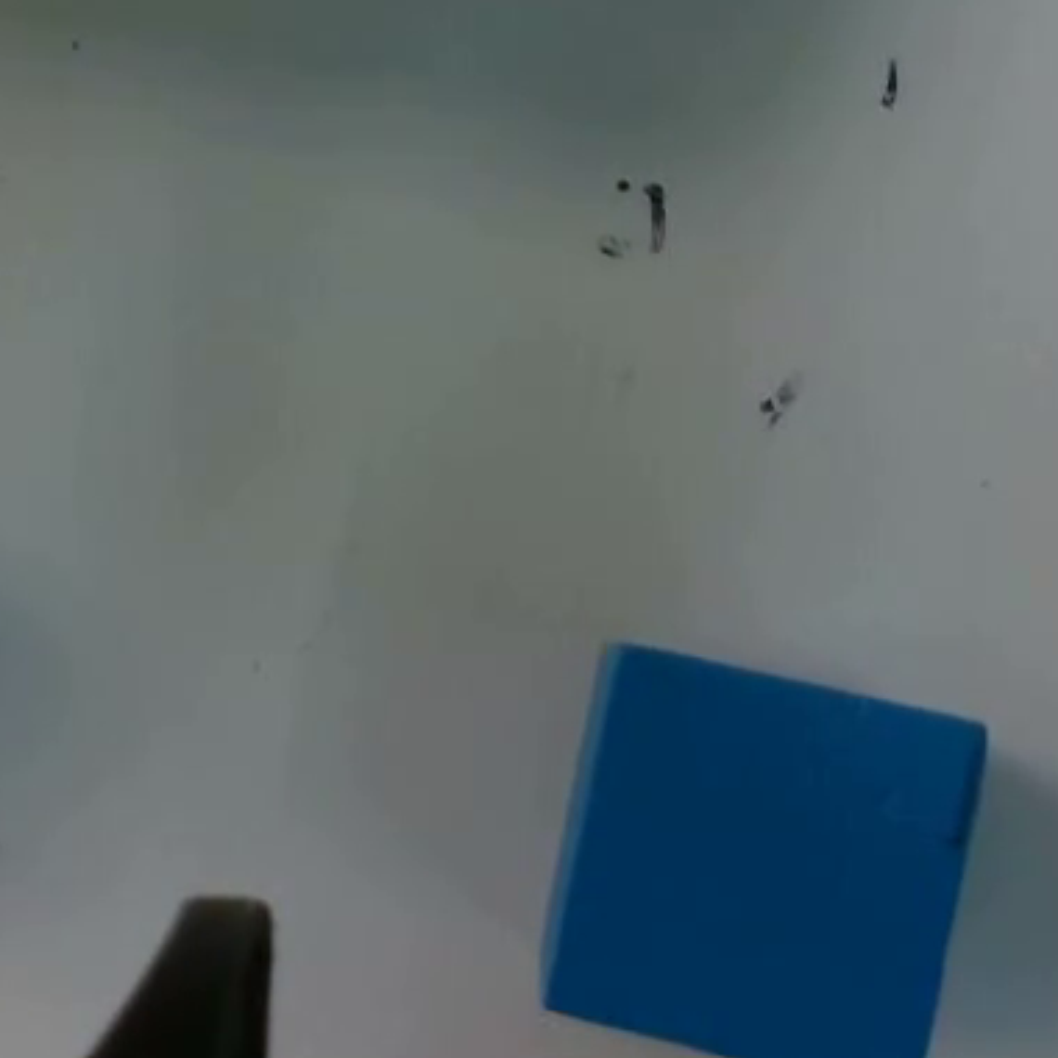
Q1. Does the blue cube stretch wider than 22mm?
Options: No | Yes
A1. Yes

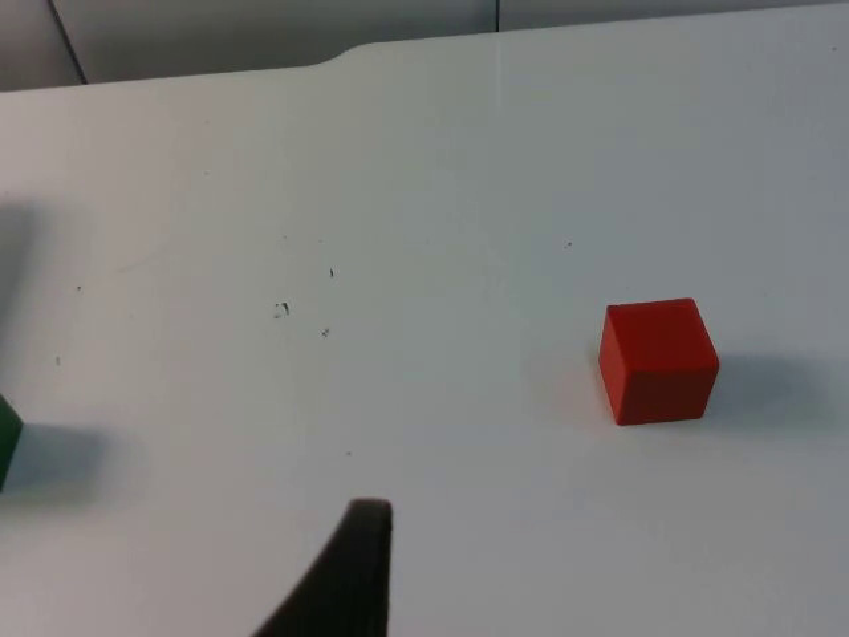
Q2. Does the red cube stretch wider than 90mm?
Options: Yes | No
A2. No

